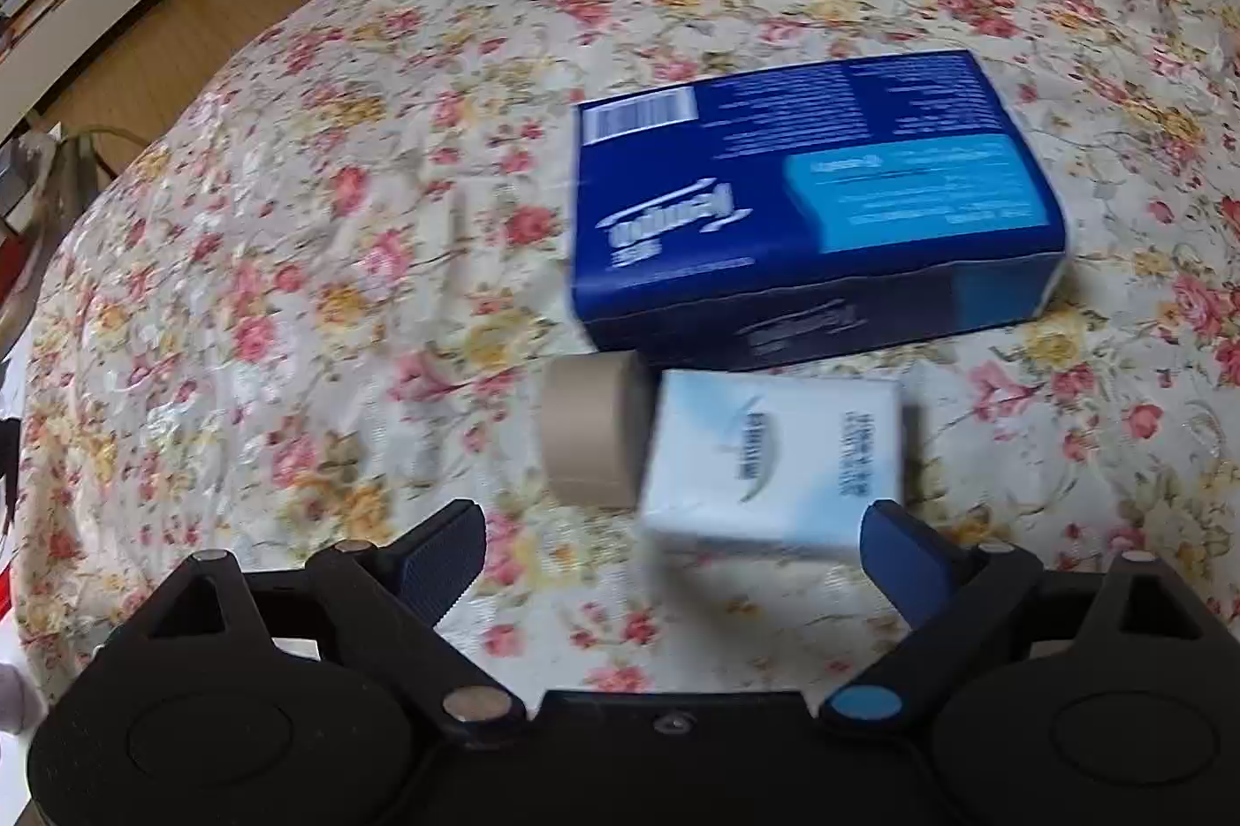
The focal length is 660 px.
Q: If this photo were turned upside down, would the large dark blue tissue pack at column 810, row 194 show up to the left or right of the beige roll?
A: left
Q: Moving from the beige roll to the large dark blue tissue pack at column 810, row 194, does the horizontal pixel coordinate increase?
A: yes
